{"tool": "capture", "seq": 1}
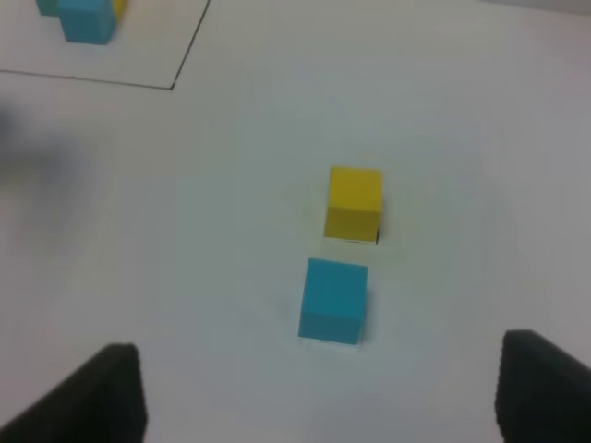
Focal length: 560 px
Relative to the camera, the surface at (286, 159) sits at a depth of 48.5 cm.
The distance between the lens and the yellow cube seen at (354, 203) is 41.2 cm.
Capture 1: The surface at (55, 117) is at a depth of 49.8 cm.
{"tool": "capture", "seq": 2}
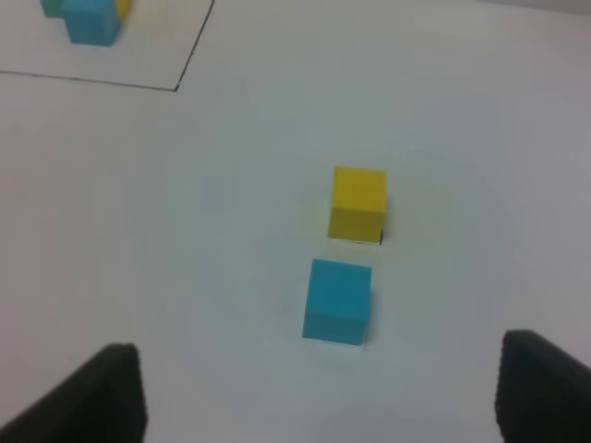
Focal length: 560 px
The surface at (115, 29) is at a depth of 57.3 cm.
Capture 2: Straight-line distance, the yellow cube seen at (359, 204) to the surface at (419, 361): 11.8 cm.
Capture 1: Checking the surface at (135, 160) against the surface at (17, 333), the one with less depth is the surface at (17, 333).
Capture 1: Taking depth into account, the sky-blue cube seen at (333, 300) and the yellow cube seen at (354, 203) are 8.3 cm apart.
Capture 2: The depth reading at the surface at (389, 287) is 41.1 cm.
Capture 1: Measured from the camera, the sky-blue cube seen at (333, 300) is 36.3 cm away.
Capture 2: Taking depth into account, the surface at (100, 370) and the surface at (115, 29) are 54.2 cm apart.
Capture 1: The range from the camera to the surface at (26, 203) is 43.7 cm.
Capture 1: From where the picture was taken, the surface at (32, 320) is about 37.7 cm away.
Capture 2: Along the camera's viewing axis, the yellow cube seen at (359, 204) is 41.3 cm out.
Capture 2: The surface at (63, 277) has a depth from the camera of 40.0 cm.
